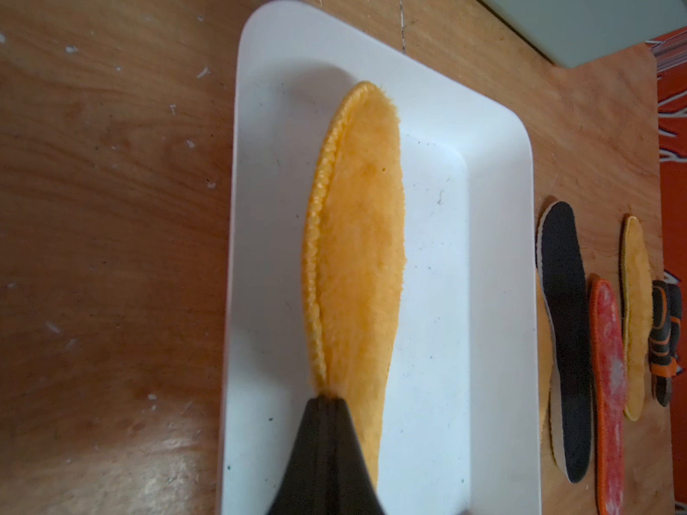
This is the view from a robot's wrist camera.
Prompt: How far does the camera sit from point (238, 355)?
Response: 12.6 centimeters or so.

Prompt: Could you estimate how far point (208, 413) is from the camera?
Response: The depth is 12.0 centimeters.

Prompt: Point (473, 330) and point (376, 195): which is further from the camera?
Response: It's point (473, 330).

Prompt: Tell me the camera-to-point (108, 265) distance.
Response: About 10.2 centimeters.

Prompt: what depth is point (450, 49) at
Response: Looks like 21.3 centimeters.

